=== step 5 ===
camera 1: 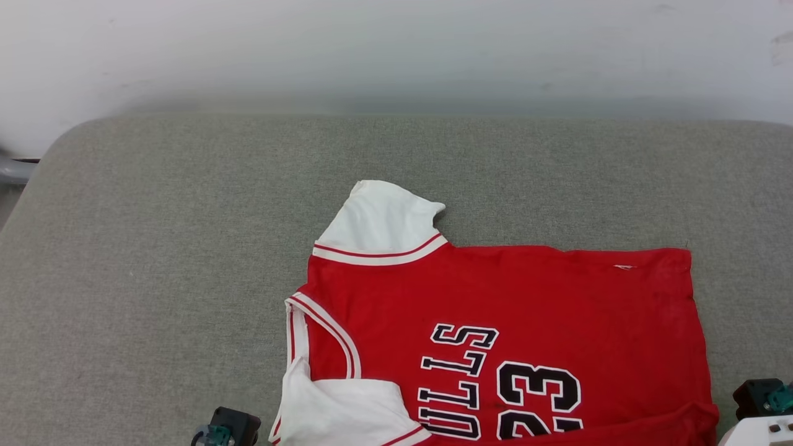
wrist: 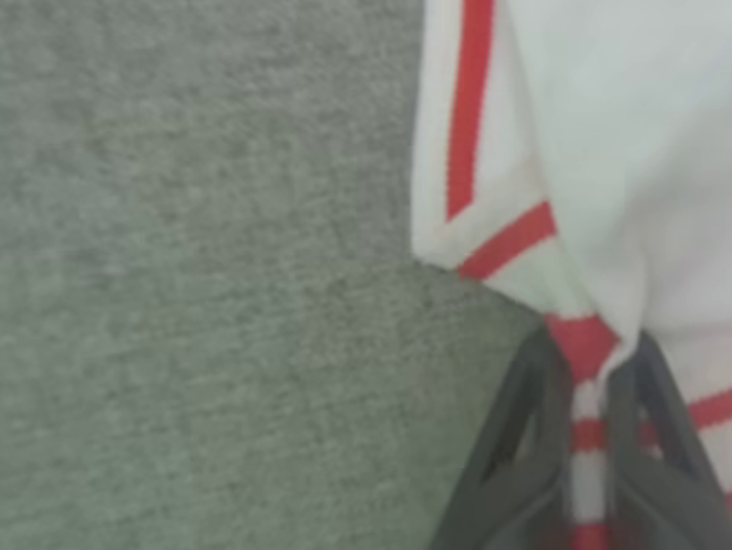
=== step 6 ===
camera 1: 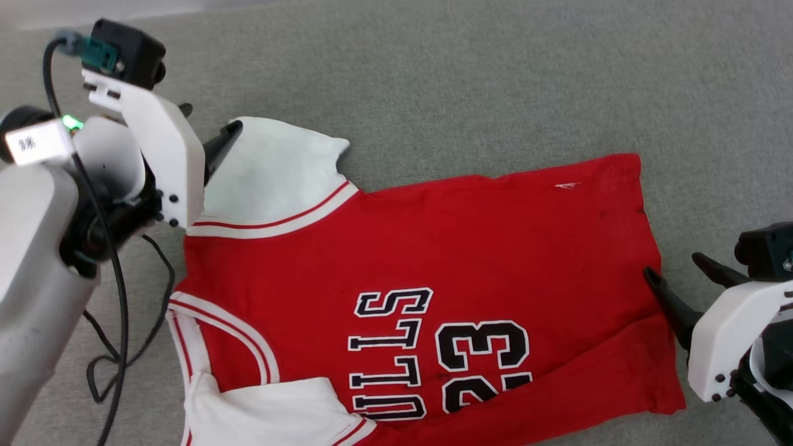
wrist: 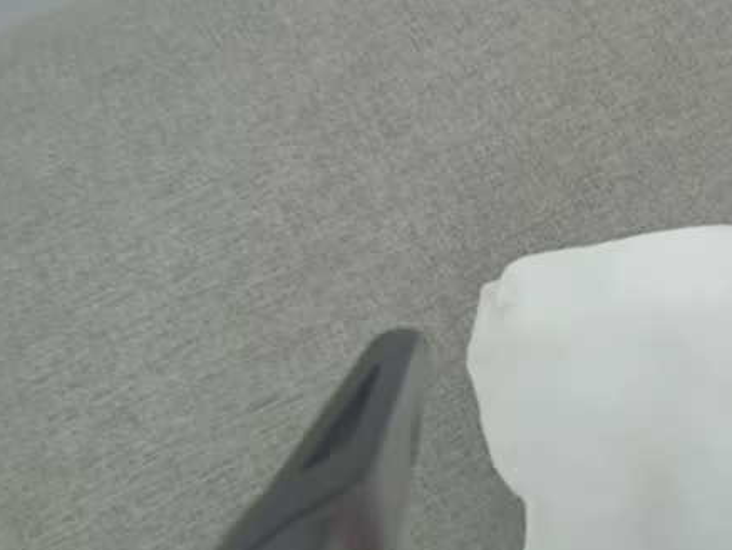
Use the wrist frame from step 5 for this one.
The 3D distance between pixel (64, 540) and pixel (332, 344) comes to 38 mm.
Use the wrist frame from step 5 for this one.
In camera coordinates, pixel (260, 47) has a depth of 99 mm.
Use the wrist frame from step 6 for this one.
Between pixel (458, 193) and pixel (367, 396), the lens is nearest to pixel (367, 396).
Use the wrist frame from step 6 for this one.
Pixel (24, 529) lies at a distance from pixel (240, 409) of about 54 mm.
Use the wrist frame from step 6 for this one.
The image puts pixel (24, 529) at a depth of 215 mm.
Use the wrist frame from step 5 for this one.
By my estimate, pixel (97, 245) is 102 mm from the camera.
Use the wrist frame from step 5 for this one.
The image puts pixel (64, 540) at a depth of 106 mm.
